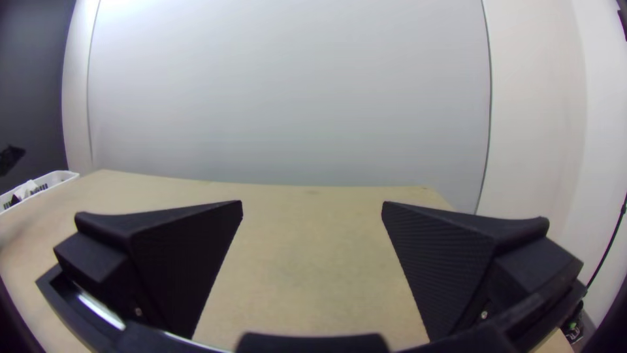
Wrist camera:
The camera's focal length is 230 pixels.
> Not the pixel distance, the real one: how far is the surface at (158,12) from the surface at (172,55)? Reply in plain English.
About 22.9 centimeters.
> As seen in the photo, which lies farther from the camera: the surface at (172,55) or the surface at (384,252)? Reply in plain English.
The surface at (172,55) is the more distant one.
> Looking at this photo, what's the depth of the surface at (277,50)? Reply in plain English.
Roughly 61.4 centimeters.
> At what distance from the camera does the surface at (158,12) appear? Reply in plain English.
Looks like 59.5 centimeters.
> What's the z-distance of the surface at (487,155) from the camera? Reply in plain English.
Roughly 63.1 centimeters.
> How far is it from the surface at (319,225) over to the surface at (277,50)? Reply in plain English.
Close to 50.0 centimeters.
